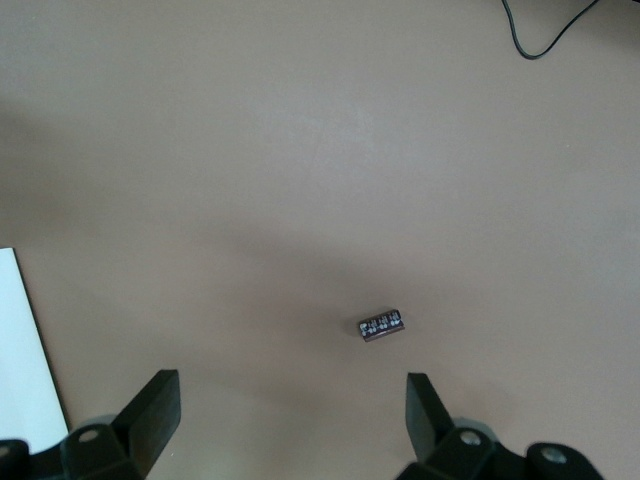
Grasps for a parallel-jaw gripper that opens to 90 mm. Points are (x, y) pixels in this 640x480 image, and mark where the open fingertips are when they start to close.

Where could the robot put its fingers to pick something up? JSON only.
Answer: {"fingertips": [[367, 312], [393, 334]]}

